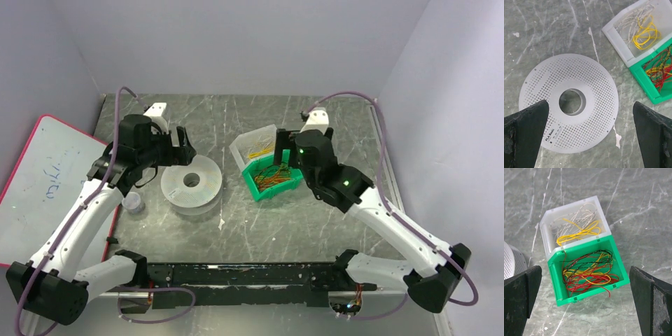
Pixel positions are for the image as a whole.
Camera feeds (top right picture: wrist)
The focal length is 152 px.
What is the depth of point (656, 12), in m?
0.423
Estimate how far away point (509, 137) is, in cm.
8.3
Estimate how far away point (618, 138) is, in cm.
39.3
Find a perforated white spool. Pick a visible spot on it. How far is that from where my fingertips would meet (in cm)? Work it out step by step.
Where the fingertips would meet: pixel (590, 102), depth ~ 14.9 cm
Perforated white spool: pixel (595, 81), depth ~ 32.2 cm
Forward = object depth - fingertip depth = 32.2 - 14.9 = 17.3 cm
Right of the fingertips ~ 0.4 cm
Down from the fingertips ~ -2.6 cm
Distance = sqrt(forward**2 + right**2 + down**2) = sqrt(17.3**2 + 0.4**2 + (-2.6)**2) = 17.5 cm
